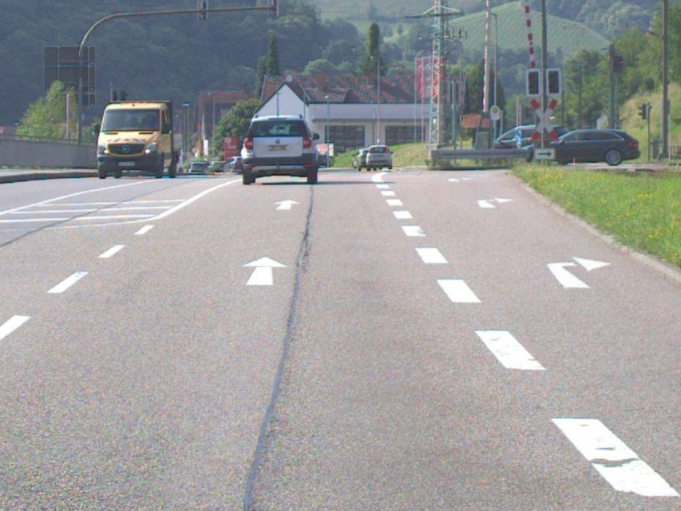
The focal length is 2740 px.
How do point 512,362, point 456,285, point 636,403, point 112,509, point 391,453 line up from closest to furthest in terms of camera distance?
1. point 112,509
2. point 391,453
3. point 636,403
4. point 512,362
5. point 456,285

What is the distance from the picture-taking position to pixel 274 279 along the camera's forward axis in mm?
23844

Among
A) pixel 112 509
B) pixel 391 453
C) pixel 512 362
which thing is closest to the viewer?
pixel 112 509

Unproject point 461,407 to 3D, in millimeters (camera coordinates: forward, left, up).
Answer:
(14115, -618, -777)

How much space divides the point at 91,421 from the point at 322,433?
112cm

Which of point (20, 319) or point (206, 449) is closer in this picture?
point (206, 449)

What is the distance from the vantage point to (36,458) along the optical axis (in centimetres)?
1151

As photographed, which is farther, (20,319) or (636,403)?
(20,319)

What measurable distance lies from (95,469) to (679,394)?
4.68 meters

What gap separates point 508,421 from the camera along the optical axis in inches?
531

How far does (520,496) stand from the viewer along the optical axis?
35.8ft

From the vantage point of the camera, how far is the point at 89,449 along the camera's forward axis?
1194 centimetres

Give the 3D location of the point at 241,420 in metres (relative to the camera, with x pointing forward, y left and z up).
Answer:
(13.24, 0.48, -0.79)

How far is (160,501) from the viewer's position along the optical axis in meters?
10.5

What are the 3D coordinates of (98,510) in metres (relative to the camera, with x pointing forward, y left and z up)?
(10.18, 0.90, -0.94)

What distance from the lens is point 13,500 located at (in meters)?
10.4

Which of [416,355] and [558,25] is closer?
[416,355]

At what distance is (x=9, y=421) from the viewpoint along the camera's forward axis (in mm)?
12923

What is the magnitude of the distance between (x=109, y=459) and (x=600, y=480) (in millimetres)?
2071

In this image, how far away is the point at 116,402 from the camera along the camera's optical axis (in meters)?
13.9

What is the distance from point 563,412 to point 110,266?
1153 centimetres

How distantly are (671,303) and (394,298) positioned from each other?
7.15 feet

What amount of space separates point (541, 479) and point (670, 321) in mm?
8825
